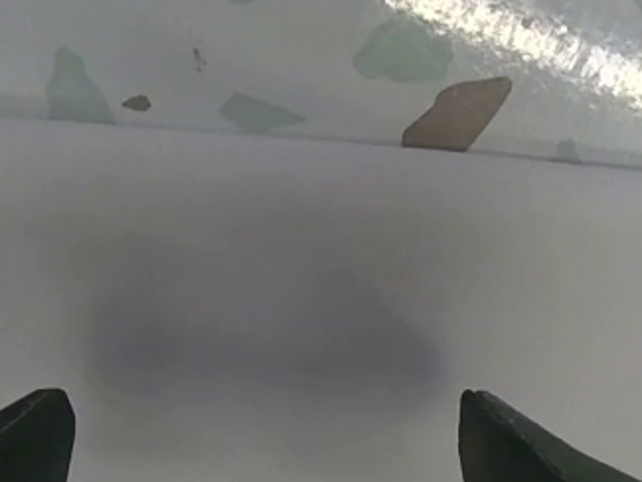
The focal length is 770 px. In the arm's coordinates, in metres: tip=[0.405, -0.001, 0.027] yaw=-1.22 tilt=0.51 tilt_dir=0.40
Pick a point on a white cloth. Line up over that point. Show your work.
White cloth: pixel (263, 317)
Spot straight below the gripper: (268, 367)
Error right in the picture ≈ 0.000 m
Error up in the picture ≈ 0.012 m
Picture right, in the arm's axes = (cos(yaw), sin(yaw)) = (cos(-1.22), sin(-1.22)) = (0.344, -0.939)
Picture up, in the arm's axes = (-sin(yaw), cos(yaw)) = (0.939, 0.344)
Move = error right * picture right + error up * picture up = 0.000 * (0.344, -0.939) + 0.012 * (0.939, 0.344) = (0.011, 0.004) m
Goal = tip + move = (0.405, -0.001) + (0.011, 0.004) = (0.416, 0.003) m
Length of the move = sqrt(0.011^2 + 0.004^2) = 0.012 m
Already lined up (within 0.02 m)? 0.012 < 0.02, so yes
